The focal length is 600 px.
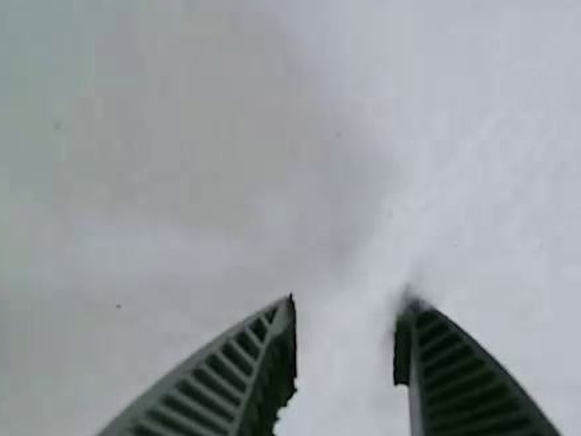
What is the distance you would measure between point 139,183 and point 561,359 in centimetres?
11.4

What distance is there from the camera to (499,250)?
148 millimetres

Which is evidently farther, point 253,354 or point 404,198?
point 404,198

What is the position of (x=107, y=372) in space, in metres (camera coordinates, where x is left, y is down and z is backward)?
(0.043, 0.036, -0.145)

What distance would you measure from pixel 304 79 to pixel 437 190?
4.3cm

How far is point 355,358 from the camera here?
0.486 feet

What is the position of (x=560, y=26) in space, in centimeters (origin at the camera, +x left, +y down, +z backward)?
(-6.8, -4.8, -14.7)

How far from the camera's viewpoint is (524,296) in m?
0.15

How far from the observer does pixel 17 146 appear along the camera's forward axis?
0.14m

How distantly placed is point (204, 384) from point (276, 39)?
0.270 ft

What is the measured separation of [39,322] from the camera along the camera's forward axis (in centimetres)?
14.4

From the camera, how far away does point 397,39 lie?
145 mm

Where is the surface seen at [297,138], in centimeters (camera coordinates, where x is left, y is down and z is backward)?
(-0.2, -1.9, -14.5)

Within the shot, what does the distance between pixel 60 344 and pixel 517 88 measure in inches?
4.97

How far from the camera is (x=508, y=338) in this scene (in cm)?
15.0

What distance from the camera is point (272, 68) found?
14.3 cm

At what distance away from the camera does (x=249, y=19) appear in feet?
0.47

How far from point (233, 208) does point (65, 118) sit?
0.04m

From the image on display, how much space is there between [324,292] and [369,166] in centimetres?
3.3
